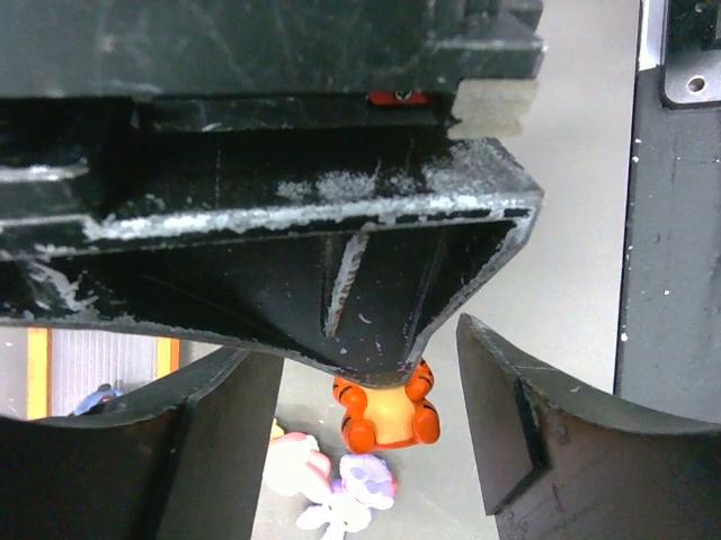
the pink toy seen at x=295, y=458 to the purple bunny seen at x=363, y=484 straight line (m) = 0.050
the pink toy seen at x=295, y=458 depth (from camera) (m) = 0.301
farther one between point x=491, y=432 and the purple bunny seen at x=363, y=484 = purple bunny seen at x=363, y=484
sensor-to-point x=522, y=279 distance (m) = 0.275
shallower of point x=163, y=457 and point x=607, y=196 = point x=163, y=457
